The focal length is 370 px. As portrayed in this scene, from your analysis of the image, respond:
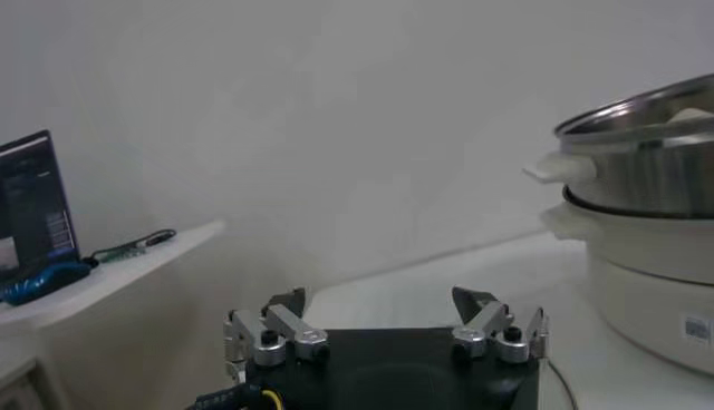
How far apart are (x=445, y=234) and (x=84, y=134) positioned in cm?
79.8

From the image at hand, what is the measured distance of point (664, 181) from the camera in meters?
0.273

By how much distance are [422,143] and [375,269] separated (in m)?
0.275

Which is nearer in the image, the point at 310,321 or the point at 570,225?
the point at 570,225

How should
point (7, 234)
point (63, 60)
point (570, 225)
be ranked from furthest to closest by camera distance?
point (63, 60)
point (7, 234)
point (570, 225)

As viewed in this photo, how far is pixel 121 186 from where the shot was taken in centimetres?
80.3

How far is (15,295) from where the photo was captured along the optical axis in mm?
441

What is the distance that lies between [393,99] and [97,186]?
0.678 meters

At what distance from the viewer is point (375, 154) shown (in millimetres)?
712

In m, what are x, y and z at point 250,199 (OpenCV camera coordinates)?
(-0.231, -0.018, 0.770)

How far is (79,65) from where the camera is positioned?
747mm

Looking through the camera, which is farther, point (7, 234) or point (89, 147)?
point (89, 147)

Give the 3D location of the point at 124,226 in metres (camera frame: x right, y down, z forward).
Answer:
(-0.536, 0.041, 0.825)

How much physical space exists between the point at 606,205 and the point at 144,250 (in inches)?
25.20

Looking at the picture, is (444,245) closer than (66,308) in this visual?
No

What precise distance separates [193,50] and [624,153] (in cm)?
73.0

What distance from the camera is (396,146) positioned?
0.703 meters

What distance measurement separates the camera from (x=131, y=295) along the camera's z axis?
2.852 ft

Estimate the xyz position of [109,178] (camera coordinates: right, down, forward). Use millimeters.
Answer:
(-552, -65, 801)

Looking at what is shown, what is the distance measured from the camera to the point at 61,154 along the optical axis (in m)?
0.802

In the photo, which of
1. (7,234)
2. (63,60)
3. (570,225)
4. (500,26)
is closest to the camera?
(570,225)

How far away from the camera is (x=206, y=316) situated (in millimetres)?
854

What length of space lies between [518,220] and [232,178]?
0.581 metres
